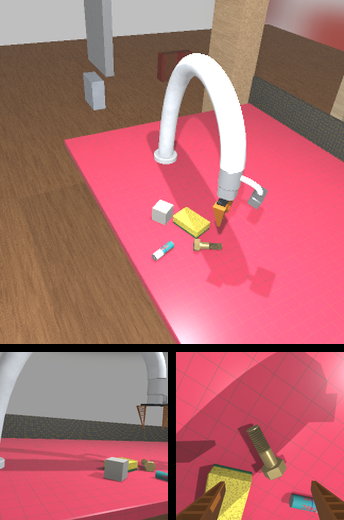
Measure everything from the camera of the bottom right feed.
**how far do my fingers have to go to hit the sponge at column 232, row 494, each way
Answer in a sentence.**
The hand-frame displacement from the fingertips to the sponge at column 232, row 494 is 52 millimeters left, 91 millimeters down and 100 millimeters forward.

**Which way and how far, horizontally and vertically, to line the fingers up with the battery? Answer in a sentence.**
Depth aside, aligning with the battery needs a move of 56 millimeters right and 120 millimeters down.

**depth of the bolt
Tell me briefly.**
The bolt is at a depth of 219 millimeters.

